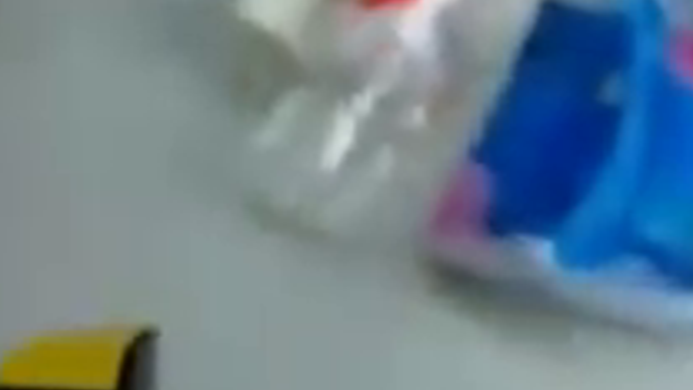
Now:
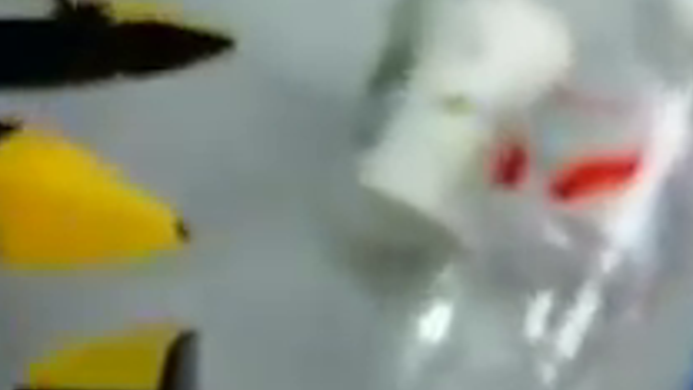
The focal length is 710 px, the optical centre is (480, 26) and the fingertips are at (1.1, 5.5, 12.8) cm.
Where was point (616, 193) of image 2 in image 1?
[399, 9]
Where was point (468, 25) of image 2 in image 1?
out of view
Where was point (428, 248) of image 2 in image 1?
[273, 64]
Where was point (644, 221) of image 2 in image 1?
[427, 38]
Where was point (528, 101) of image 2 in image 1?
out of view
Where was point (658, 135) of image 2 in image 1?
out of view
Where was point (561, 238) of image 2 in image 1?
[364, 44]
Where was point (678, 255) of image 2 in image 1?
[460, 76]
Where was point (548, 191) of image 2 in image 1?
[354, 10]
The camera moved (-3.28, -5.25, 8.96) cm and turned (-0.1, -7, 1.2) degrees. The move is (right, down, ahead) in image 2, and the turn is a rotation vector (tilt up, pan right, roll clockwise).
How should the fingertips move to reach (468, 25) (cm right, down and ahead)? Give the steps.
Same point in image 1: out of view, so can't triangulate
Depth ≈ 23.3 cm
Right of the camera = (x - centre x) * depth / focal length = (468 - 480) * 23.3 / 710 = -0.4 cm
Down from the camera = (y - centre y) * depth / focal length = (25 - 26) * 23.3 / 710 = 0.0 cm
Offset = (right, down, depth) - fingertips = (-0.4, 0.0, 23.3) - (1.1, 5.5, 12.8) = (-1.5, -5.5, 10.5) cm
Between the fingers? no
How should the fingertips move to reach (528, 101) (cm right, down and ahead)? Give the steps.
Same point in image 1: out of view, so can't triangulate
Depth ≈ 22.6 cm
Right of the camera = (x - centre x) * depth / focal length = (528 - 480) * 22.6 / 710 = 1.5 cm
Down from the camera = (y - centre y) * depth / focal length = (101 - 26) * 22.6 / 710 = 2.4 cm
Offset = (right, down, depth) - fingertips = (1.5, 2.4, 22.6) - (1.1, 5.5, 12.8) = (0.4, -3.1, 9.8) cm
Between the fingers? no
